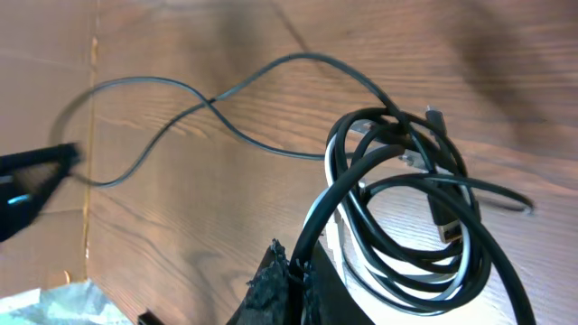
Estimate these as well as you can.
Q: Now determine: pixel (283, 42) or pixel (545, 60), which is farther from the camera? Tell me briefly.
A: Of pixel (283, 42) and pixel (545, 60), the one with the larger depth is pixel (283, 42).
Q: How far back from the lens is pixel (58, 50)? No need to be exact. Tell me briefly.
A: The distance from the camera to pixel (58, 50) is 72 cm.
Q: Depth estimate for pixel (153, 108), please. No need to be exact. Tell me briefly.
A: Pixel (153, 108) sits 59 cm from the camera.
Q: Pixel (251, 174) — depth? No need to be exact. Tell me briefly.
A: The camera is separated from pixel (251, 174) by 42 cm.
